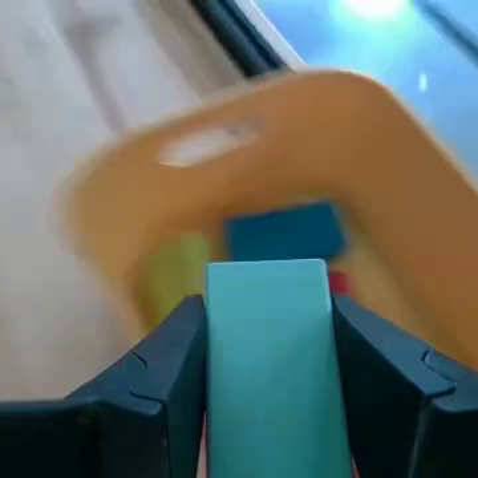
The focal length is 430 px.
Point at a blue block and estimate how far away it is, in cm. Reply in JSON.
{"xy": [295, 233], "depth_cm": 21.9}
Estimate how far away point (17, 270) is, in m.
0.22
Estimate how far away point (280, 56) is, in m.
0.27
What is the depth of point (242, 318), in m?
0.09
